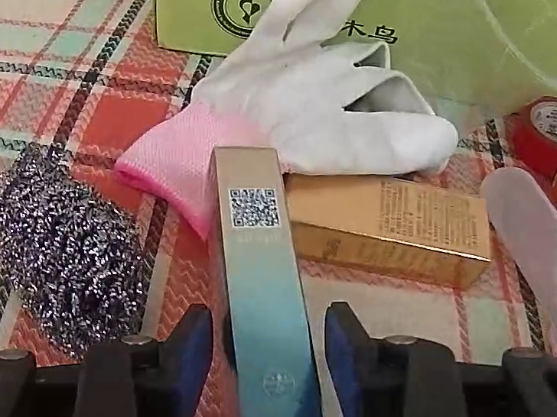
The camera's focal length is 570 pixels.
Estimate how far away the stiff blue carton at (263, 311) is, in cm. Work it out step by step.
Physical size ≈ 1.9 cm
Endpoints: (230, 315), (307, 306)
Size in pixels = √((307 - 230)² + (315 - 306)²) = 78 px
Depth = focal length · physical size / size in pixels = 570 · 1.9 / 78 = 13.9 cm
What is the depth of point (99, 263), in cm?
16.7
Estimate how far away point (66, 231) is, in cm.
16.7
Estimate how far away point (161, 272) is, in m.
0.20
